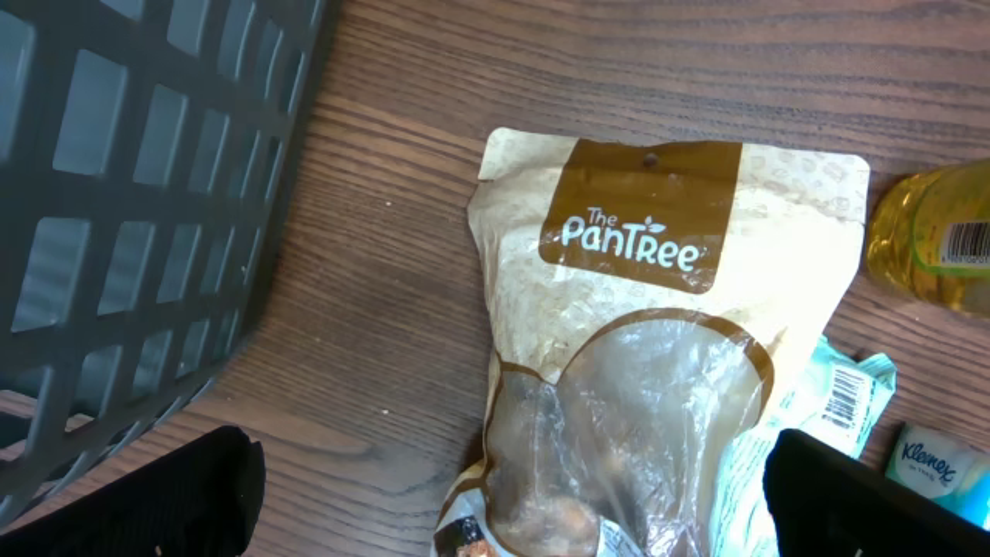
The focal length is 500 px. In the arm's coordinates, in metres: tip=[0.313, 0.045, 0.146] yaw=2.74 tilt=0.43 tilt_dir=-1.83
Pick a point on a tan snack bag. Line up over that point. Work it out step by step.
Tan snack bag: pixel (669, 249)
Going straight down, the gripper lands at: (513, 354)
Gap right in the picture ≈ 0.060 m
Gap up in the picture ≈ 0.043 m
Picture right, in the arm's axes = (cos(yaw), sin(yaw)) = (cos(2.74), sin(2.74)) = (-0.920, 0.391)
Picture up, in the arm's axes = (-sin(yaw), cos(yaw)) = (-0.391, -0.920)
Move = gap right × picture right + gap up × picture up = 0.060 × (-0.920, 0.391) + 0.043 × (-0.391, -0.920) = (-0.072, -0.016) m
Goal = tip + move = (0.313, 0.045) + (-0.072, -0.016) = (0.241, 0.029) m
Distance to move = √((-0.072)² + (-0.016)²) = 0.074 m
Lined up already (within 0.02 m)? 0.074 ≥ 0.02, so no
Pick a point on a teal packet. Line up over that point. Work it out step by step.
Teal packet: pixel (832, 403)
Going straight down, the gripper lands at: (513, 354)
Gap right in the picture ≈ 0.138 m
Gap up in the picture ≈ -0.022 m
Picture right, in the arm's axes = (cos(yaw), sin(yaw)) = (cos(2.74), sin(2.74)) = (-0.920, 0.391)
Picture up, in the arm's axes = (-sin(yaw), cos(yaw)) = (-0.391, -0.920)
Move = gap right × picture right + gap up × picture up = 0.138 × (-0.920, 0.391) + (-0.022) × (-0.391, -0.920) = (-0.118, 0.074) m
Goal = tip + move = (0.313, 0.045) + (-0.118, 0.074) = (0.195, 0.119) m
Distance to move = √((-0.118)² + 0.074²) = 0.139 m
Lined up already (within 0.02 m)? 0.139 ≥ 0.02, so no
